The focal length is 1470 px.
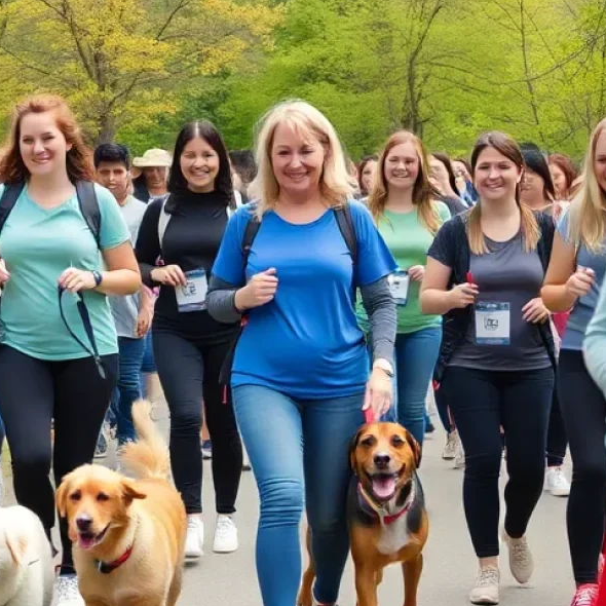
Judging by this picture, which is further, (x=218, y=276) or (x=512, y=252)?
(x=512, y=252)

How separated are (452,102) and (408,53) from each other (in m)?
1.74

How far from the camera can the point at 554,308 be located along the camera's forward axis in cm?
602

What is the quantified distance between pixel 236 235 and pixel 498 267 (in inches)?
70.5

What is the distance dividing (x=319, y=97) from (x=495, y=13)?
551 centimetres

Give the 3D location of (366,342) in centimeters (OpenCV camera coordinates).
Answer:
(27, 17, 627)

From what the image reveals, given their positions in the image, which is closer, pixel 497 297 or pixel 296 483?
pixel 296 483

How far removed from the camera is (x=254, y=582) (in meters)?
7.56

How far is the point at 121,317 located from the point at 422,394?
3078 millimetres

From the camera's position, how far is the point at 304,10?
40.2m

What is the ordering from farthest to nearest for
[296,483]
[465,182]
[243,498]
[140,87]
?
1. [140,87]
2. [465,182]
3. [243,498]
4. [296,483]

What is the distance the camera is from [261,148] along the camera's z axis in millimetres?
5977

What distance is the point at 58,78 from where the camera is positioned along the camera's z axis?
107 ft

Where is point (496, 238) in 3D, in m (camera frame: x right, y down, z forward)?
(0.98, -0.32, 7.42)

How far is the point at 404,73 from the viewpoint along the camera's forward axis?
128 feet

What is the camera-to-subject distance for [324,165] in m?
5.98

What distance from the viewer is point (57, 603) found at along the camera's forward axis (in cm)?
711

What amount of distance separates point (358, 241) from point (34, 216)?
163 centimetres

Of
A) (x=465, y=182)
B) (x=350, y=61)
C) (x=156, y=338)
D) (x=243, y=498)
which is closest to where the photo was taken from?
(x=156, y=338)

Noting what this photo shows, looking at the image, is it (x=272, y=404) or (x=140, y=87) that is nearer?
(x=272, y=404)

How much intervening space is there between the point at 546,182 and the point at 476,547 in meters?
3.50

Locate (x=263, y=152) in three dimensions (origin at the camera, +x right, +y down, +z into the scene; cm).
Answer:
(-16, -61, 597)

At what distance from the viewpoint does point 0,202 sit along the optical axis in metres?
6.72
